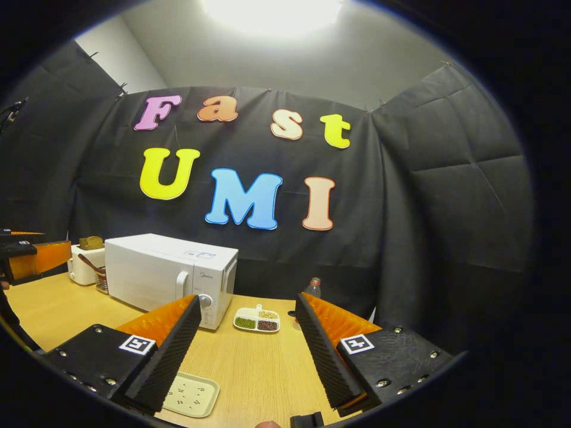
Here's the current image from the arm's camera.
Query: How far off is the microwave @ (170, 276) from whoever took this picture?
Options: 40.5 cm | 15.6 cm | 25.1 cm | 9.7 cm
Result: 40.5 cm
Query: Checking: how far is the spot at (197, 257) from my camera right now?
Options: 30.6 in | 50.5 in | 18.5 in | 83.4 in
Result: 18.5 in
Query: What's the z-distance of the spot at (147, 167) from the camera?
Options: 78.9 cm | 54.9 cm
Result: 78.9 cm
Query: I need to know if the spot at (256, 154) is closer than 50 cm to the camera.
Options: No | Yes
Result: No
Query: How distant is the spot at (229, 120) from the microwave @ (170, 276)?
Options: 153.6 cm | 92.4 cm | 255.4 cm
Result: 92.4 cm
